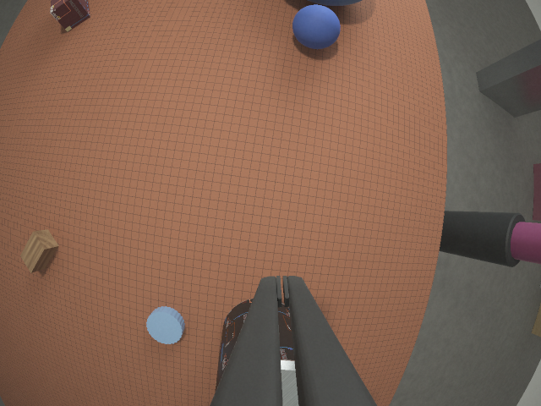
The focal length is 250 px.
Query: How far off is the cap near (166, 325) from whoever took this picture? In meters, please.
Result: 0.200m
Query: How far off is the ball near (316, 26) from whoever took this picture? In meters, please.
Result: 0.188m
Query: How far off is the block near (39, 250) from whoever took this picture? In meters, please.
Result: 0.172m
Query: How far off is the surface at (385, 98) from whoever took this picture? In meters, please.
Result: 0.242m
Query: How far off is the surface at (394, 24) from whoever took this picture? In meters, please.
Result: 0.247m
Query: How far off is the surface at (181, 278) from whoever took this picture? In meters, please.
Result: 0.216m
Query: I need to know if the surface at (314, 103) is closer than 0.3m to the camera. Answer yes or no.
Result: yes
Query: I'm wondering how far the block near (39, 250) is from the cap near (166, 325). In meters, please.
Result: 0.157m
